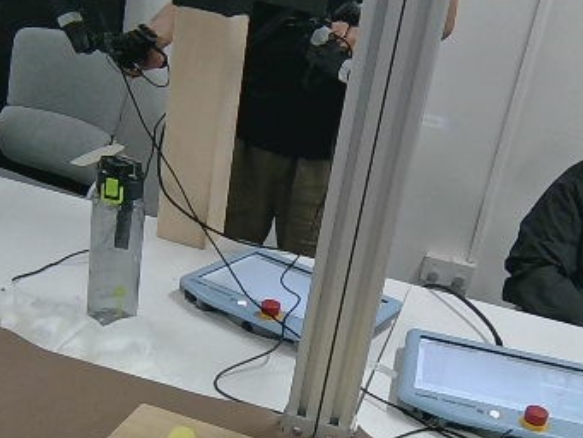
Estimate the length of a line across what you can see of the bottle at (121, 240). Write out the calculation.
Actual size: about 6.4 cm
Edge pixels: (91, 239), (141, 241)
Size in the image = sqrt((141 - 91)^2 + (241 - 239)^2) = 50 px
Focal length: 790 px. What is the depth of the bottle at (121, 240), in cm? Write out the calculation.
Depth = focal length * actual size / size in the image = 790 * 6.4 / 50 = 101.1 cm
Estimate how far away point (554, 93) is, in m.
2.397
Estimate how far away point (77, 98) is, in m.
2.448
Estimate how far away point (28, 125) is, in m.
2.451
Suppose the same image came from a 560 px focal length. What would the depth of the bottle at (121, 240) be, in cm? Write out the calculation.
Depth = focal length * actual size / size in the image = 560 * 6.4 / 50 = 71.7 cm
